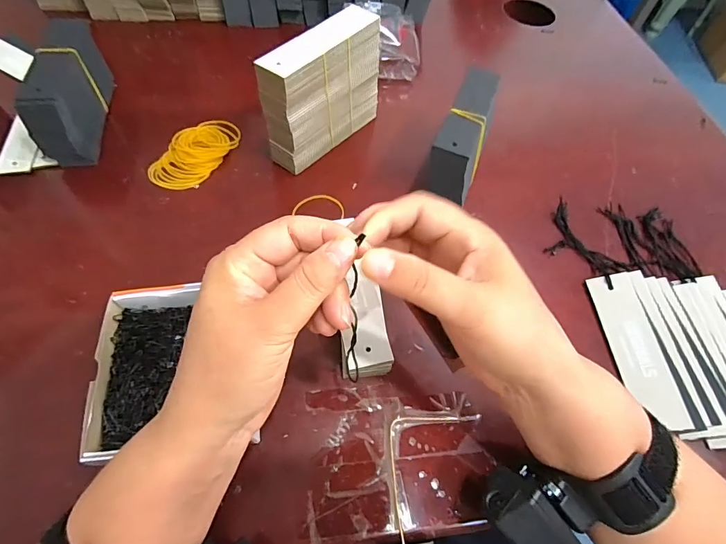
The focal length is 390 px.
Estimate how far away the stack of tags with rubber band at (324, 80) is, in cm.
37.5
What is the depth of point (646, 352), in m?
0.309
